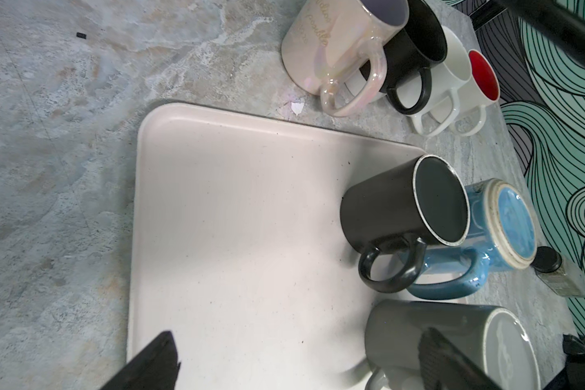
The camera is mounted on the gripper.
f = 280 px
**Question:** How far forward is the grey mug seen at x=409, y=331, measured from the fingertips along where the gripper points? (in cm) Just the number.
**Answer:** 10.5

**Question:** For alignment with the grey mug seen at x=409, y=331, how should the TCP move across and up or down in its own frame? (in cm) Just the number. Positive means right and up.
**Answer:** (+10.3, -14.0)

